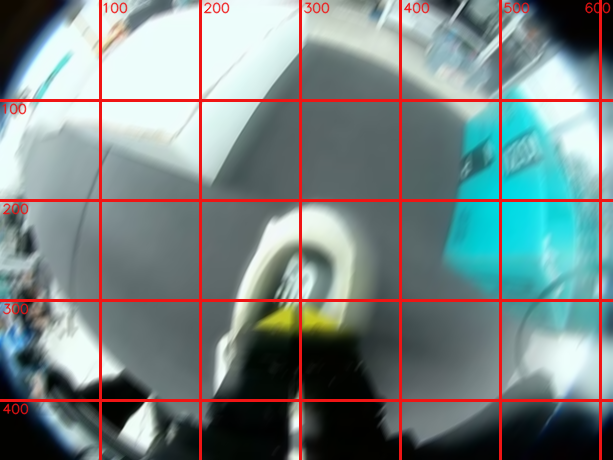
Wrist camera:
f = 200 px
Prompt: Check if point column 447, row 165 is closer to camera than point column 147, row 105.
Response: no

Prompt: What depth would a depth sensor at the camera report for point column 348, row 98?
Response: 23.9 centimetres

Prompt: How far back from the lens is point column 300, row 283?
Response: 14.7 centimetres

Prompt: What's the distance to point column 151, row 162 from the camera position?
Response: 21.8 centimetres

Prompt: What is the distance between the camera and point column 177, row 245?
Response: 21.2 centimetres

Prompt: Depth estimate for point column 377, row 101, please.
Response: 24.2 centimetres

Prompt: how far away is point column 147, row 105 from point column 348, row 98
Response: 25.5 centimetres

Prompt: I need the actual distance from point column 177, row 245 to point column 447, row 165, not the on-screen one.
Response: 39.6 centimetres

